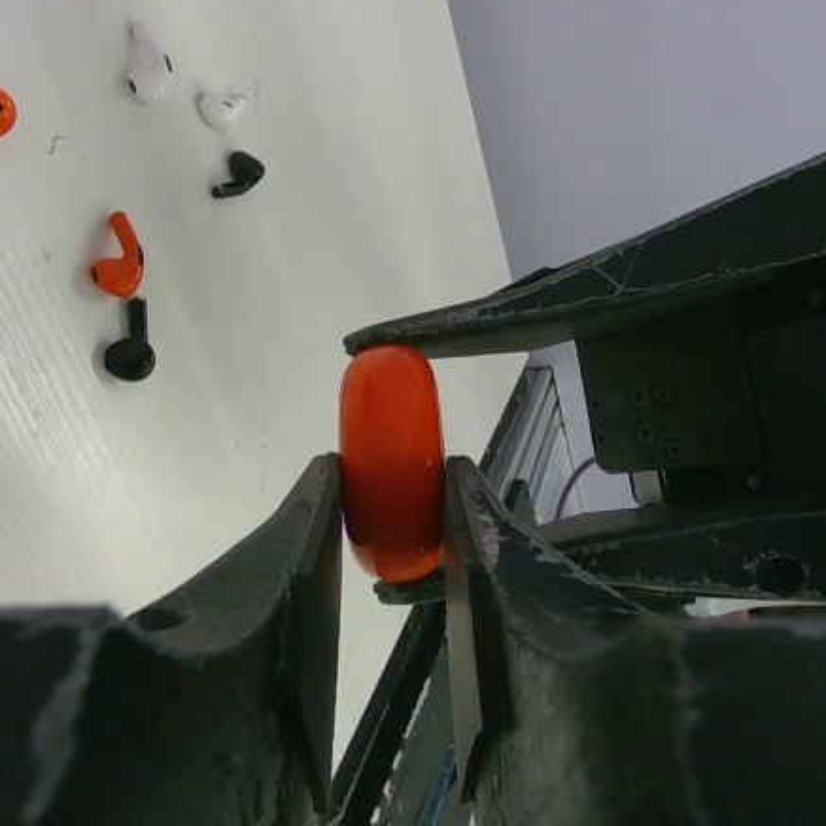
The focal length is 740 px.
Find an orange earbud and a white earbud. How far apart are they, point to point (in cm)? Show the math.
Orange earbud: pixel (118, 276), depth ≈ 25.2 cm
White earbud: pixel (152, 78), depth ≈ 27.6 cm
Offset in the image plane ≈ 7.8 cm
Depth offset = 27.6 - 25.2 = 2.4 cm
Straight-line distance = √(offset in the image plane² + depth offset²) = √(7.8² + 2.4²) = 8.2 cm
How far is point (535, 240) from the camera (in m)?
0.777
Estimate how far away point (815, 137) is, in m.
0.648
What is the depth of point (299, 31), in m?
0.403
